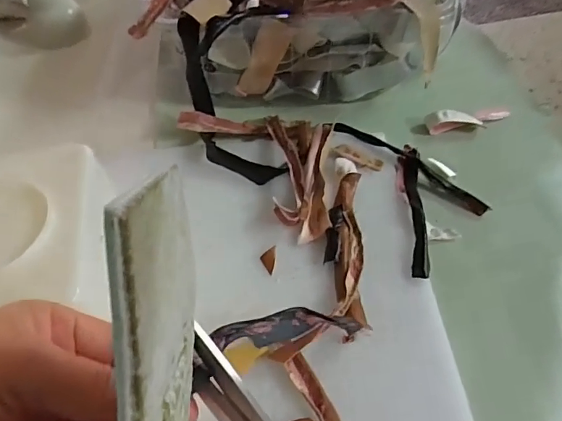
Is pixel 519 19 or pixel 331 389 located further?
pixel 519 19

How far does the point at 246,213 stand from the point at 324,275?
0.08 metres

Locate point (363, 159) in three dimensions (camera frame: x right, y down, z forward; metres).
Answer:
(0.072, -0.045, 0.404)

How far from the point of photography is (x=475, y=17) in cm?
212.7

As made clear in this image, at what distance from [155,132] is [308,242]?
7.94 inches

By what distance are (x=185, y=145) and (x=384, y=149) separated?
0.18 metres

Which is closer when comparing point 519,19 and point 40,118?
point 40,118

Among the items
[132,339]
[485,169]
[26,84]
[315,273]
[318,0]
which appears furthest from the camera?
[26,84]

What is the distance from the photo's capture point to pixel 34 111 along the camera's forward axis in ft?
1.62

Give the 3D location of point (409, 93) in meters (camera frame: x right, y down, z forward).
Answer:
(0.136, -0.124, 0.487)

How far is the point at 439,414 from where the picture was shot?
0.879 feet

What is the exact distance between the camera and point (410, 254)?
1.119 feet

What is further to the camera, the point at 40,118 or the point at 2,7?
the point at 2,7

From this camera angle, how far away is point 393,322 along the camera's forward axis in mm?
309

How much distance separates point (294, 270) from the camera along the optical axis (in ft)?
1.11

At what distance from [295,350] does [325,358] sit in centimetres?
2.2

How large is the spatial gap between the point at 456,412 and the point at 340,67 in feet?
1.00

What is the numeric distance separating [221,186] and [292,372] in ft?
0.55

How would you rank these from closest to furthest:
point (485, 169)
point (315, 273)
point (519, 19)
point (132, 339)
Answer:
1. point (132, 339)
2. point (315, 273)
3. point (485, 169)
4. point (519, 19)

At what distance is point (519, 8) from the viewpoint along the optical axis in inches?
79.84

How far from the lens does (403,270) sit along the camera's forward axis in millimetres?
335

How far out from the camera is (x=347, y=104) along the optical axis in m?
0.46

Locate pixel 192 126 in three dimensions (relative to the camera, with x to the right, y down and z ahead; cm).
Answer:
(-8.2, -7.8, 42.7)
